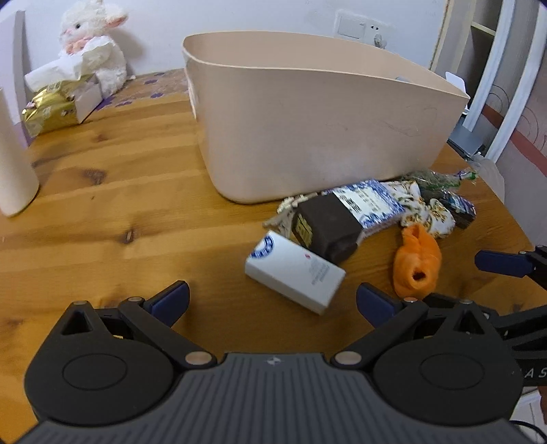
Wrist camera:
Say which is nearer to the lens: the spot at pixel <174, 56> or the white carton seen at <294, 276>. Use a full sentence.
For the spot at pixel <174, 56> versus the white carton seen at <294, 276>, closer to the camera is the white carton seen at <294, 276>.
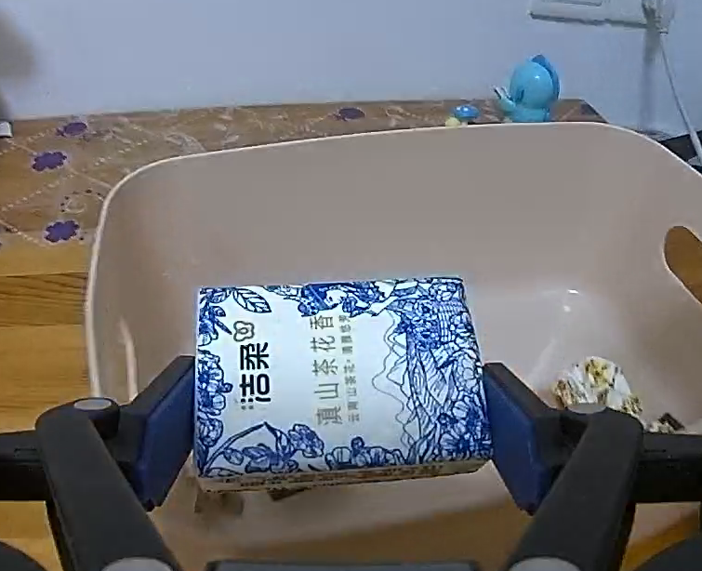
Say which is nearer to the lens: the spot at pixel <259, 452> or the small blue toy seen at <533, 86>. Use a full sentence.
For the spot at pixel <259, 452> versus the small blue toy seen at <533, 86>, closer to the camera is the spot at pixel <259, 452>.
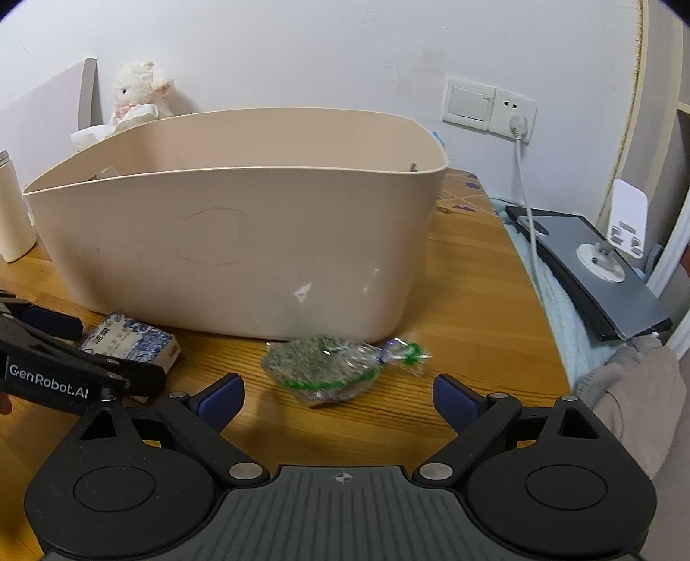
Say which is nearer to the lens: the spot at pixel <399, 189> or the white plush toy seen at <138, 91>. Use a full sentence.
For the spot at pixel <399, 189> versus the white plush toy seen at <138, 91>, closer to the camera is the spot at pixel <399, 189>.
